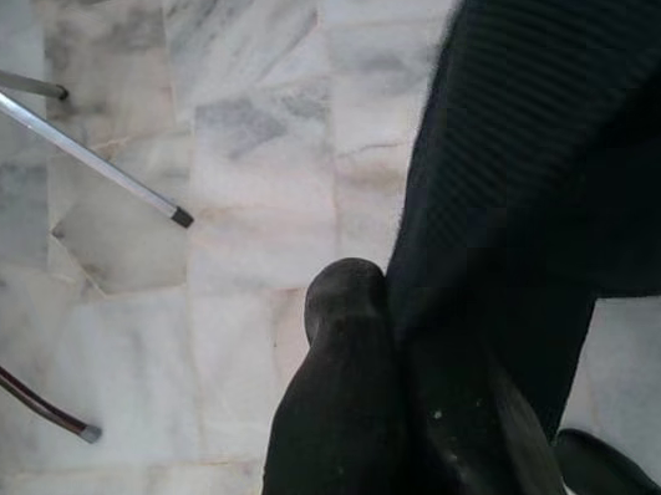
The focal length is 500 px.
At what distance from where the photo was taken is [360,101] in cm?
79.2

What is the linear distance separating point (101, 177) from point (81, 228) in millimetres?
100

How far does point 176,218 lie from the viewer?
0.827 metres

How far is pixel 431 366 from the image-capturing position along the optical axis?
62 millimetres

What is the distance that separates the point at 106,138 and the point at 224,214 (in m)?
0.315

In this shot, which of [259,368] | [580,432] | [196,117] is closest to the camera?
[580,432]

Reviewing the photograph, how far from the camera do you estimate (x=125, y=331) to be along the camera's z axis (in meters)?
0.842

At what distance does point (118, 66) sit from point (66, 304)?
0.467m

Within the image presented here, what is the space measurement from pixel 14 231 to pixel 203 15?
551mm

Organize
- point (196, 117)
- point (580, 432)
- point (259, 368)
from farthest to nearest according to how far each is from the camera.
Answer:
point (196, 117)
point (259, 368)
point (580, 432)

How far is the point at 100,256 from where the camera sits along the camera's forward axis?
89.0 cm

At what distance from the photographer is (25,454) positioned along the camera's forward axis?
0.859m

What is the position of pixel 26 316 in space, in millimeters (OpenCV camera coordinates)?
(-559, 128, 918)

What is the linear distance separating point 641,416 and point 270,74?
0.744m

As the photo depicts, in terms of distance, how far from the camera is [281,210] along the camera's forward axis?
0.794 m

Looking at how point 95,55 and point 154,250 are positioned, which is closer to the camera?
point 154,250

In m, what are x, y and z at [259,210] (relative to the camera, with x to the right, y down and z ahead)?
(-0.115, -0.058, 0.807)

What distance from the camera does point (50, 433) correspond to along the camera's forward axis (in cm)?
85.1

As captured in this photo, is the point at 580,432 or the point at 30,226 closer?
the point at 580,432

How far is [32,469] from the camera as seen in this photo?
848 mm

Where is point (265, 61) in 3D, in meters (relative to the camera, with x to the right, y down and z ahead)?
(-0.112, -0.320, 0.871)

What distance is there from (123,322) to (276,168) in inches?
14.54

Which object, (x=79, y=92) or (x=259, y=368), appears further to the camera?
(x=79, y=92)
